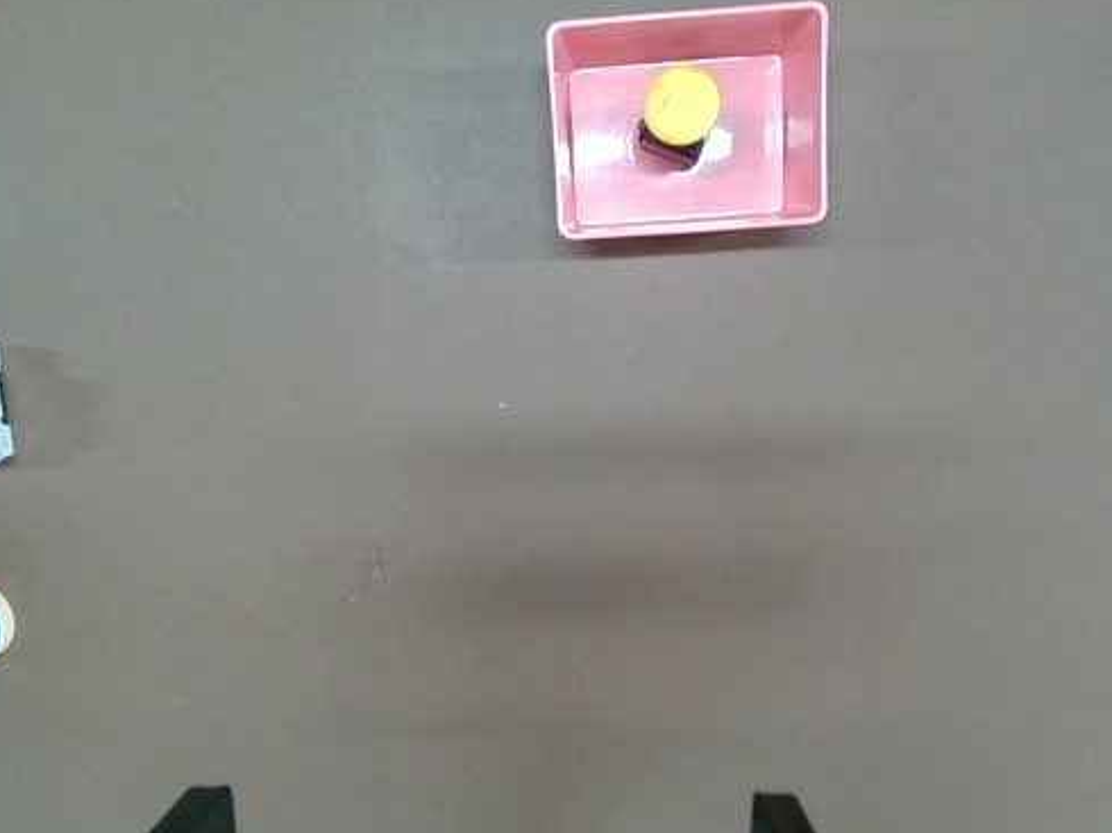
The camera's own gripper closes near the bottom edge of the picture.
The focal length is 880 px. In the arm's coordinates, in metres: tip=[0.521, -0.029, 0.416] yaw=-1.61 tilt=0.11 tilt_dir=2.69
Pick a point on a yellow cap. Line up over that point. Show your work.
Yellow cap: at (681, 96)
Going straight down, the gripper lands at: (565, 448)
Gap right in the image ≈ 0.063 m
Gap up in the image ≈ 0.195 m
Image right, in the arm's axes = (cos(yaw), sin(yaw)) = (cos(-1.61), sin(-1.61)) = (-0.039, -0.999)
Image up, in the arm's axes = (-sin(yaw), cos(yaw)) = (0.999, -0.039)
Move = gap right * image right + gap up * image up = 0.063 * (-0.039, -0.999) + 0.195 * (0.999, -0.039) = (0.192, -0.071) m
Goal = tip + move = (0.521, -0.029) + (0.192, -0.071) = (0.713, -0.100) m
Distance to move = sqrt(0.192^2 + (-0.071)^2) = 0.205 m
Already lined up (within 0.02 m)? 0.205 >= 0.02, so no
